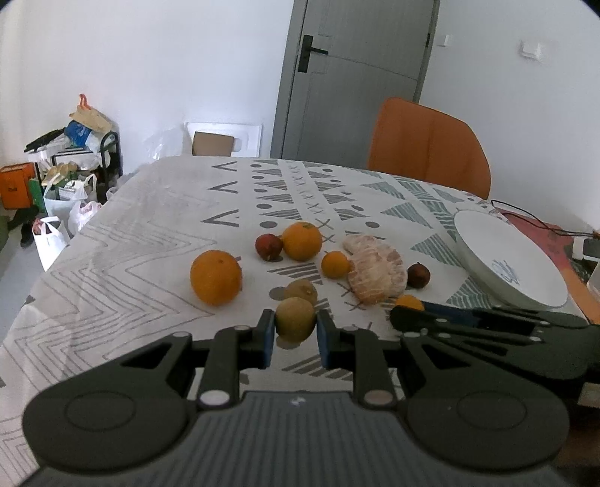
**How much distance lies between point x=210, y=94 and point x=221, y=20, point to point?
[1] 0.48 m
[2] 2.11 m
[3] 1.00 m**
[1]

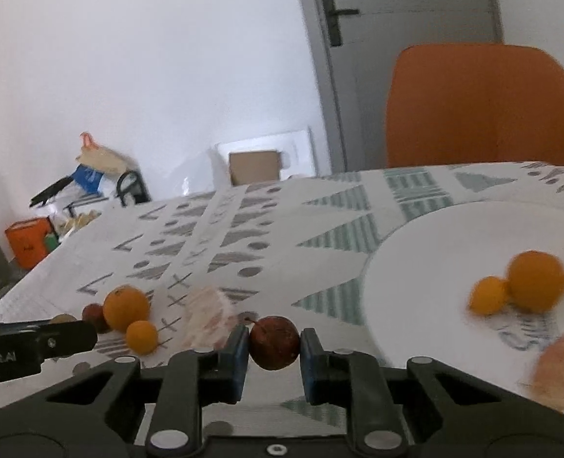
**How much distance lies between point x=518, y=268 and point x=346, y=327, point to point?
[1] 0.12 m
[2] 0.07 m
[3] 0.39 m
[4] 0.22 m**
[1]

